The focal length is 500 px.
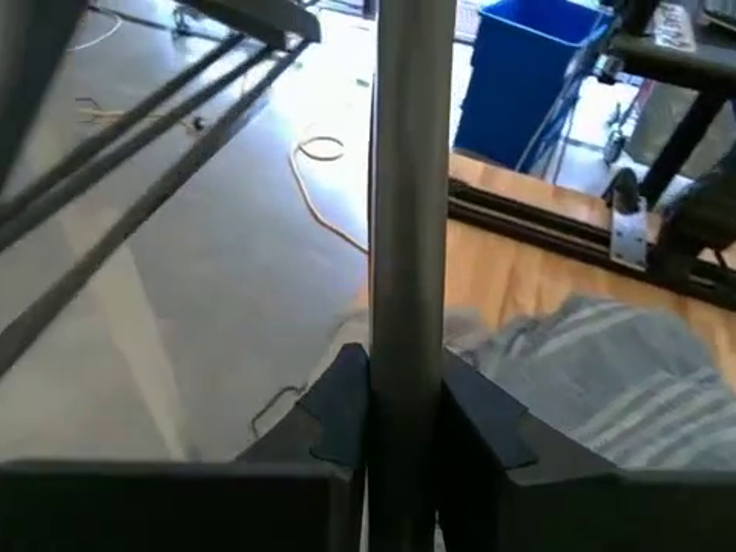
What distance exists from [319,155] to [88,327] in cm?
120.4

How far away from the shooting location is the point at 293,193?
205.3 centimetres

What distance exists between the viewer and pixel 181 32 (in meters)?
2.84

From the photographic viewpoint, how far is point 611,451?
371 millimetres

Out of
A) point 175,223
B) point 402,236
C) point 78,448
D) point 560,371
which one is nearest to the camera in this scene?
point 402,236

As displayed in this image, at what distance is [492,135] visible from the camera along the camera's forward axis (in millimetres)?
2272

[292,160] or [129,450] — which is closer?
[129,450]

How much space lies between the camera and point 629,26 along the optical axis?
97.4 centimetres

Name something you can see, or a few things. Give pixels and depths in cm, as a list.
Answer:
- grey pole [410,230]: 8.4 cm

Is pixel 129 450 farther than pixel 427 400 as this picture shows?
Yes

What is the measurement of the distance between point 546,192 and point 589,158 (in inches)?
72.97

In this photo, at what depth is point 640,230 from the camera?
80.2 centimetres

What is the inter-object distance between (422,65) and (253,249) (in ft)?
5.90

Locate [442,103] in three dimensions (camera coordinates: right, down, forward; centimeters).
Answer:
(1.2, -2.9, 8.3)

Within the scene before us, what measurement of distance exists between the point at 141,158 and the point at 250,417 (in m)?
1.26

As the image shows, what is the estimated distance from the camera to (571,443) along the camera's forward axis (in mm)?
64

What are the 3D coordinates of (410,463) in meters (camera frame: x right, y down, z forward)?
(0.007, 0.032, 0.086)

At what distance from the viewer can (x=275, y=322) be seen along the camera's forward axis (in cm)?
163.4
